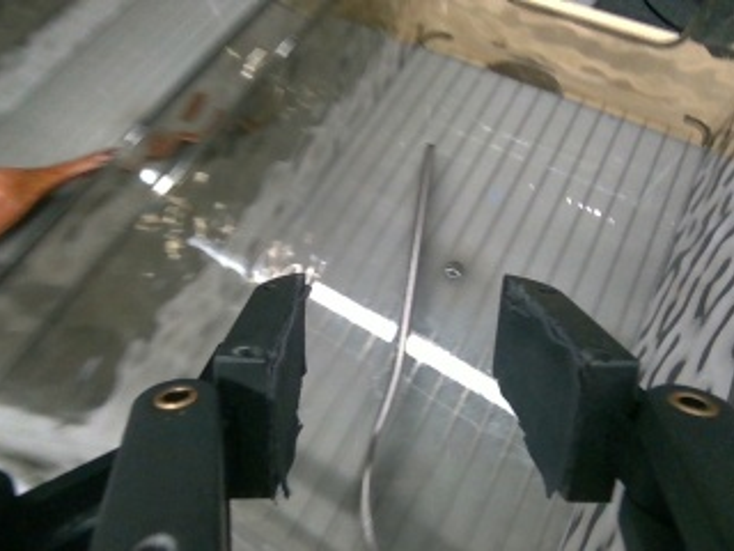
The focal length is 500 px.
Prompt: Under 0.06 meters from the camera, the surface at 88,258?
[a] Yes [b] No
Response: b

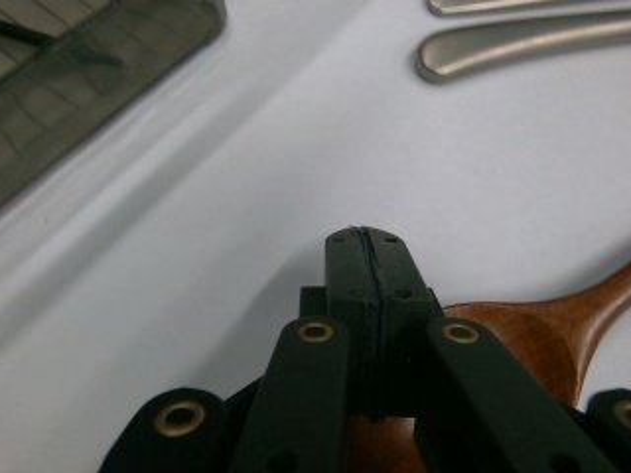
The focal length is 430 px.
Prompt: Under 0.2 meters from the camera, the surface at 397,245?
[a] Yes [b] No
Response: a

